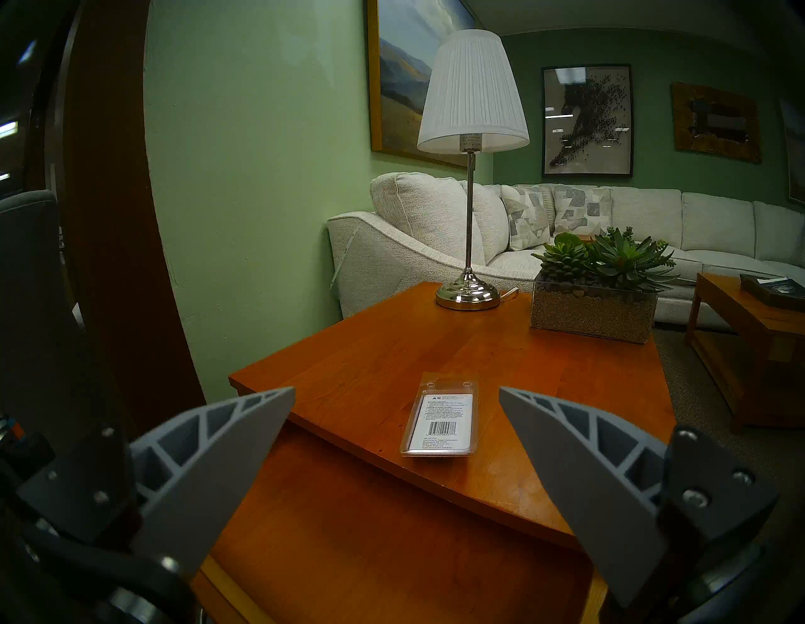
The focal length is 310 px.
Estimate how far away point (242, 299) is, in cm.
85.0
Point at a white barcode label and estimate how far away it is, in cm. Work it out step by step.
Position in the image: (442, 430)
Edges: (415, 423), (471, 424)
Span in pixels = √((471 − 415)² + (424 − 423)²) = 56 px
Physical span ≈ 5.7 cm
Distance = focal length × physical span ÷ span in pixels = 310 × 5.7 ÷ 56 = 31.6 cm
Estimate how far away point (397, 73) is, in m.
1.270
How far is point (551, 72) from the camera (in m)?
2.365
